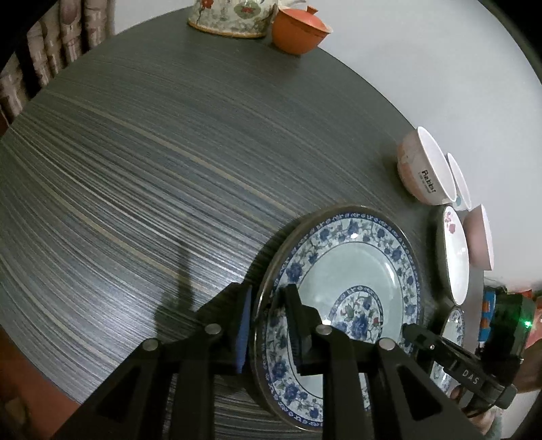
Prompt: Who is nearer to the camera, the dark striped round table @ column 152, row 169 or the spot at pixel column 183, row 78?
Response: The dark striped round table @ column 152, row 169

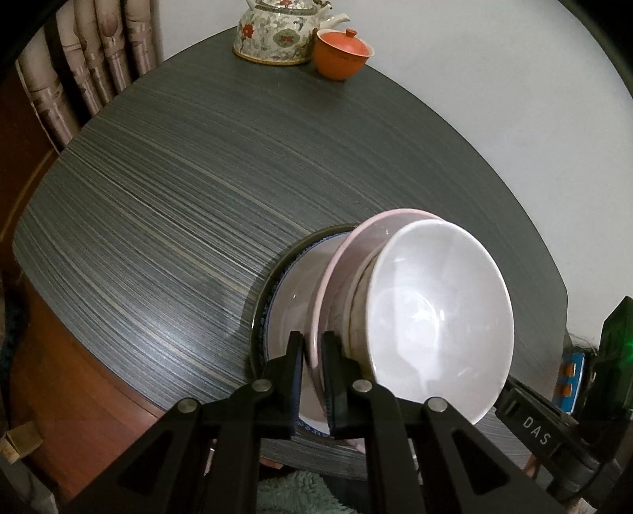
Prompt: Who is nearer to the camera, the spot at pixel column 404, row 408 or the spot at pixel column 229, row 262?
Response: The spot at pixel column 404, row 408

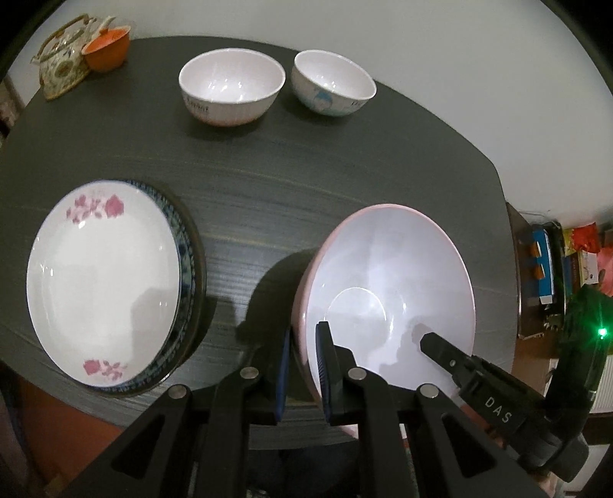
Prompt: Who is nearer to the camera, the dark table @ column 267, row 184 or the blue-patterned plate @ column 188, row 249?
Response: The blue-patterned plate

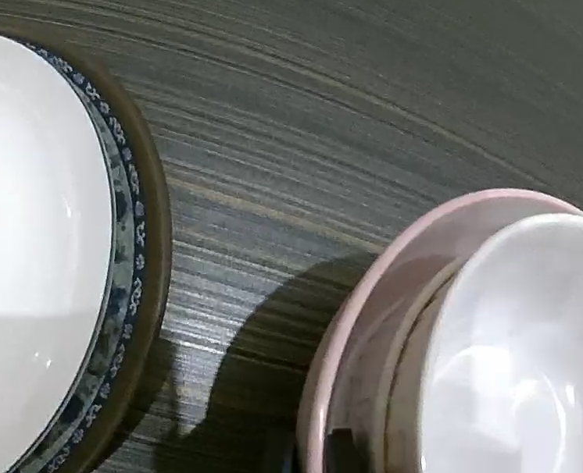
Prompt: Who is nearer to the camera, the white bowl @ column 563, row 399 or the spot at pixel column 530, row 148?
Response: The white bowl @ column 563, row 399

